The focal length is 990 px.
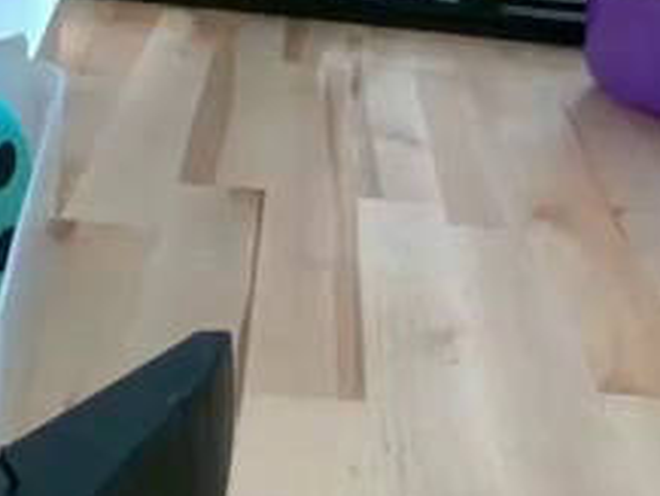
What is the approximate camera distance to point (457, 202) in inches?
19.18

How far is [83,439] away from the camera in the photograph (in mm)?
80

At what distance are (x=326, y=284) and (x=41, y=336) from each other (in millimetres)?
114

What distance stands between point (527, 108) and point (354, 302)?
0.26 m

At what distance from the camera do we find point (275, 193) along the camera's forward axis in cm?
47.8

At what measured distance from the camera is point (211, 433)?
96mm

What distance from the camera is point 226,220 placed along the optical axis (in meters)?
0.45

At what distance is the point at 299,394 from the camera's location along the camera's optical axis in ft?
1.14

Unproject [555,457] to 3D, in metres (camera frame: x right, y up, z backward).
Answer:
(0.076, -0.070, -0.331)

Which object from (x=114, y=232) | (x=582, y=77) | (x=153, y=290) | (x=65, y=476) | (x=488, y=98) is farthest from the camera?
(x=582, y=77)

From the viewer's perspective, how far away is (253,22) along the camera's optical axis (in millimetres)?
699

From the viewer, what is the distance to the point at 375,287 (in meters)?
0.41

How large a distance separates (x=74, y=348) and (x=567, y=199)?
10.40 inches

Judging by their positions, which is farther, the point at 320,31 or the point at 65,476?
the point at 320,31

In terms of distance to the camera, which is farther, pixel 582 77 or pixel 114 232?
pixel 582 77

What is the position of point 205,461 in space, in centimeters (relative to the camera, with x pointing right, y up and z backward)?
(-1.1, -2.0, -9.4)

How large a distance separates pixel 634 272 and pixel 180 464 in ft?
1.28

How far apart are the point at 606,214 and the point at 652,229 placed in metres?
0.02

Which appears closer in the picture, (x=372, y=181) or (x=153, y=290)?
(x=153, y=290)

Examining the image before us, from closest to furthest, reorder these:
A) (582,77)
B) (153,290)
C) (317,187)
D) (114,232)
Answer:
(153,290) < (114,232) < (317,187) < (582,77)

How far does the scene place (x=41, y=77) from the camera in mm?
375

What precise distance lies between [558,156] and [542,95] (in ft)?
0.31

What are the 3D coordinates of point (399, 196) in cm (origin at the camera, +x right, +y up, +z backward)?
(3.5, 2.6, -48.8)
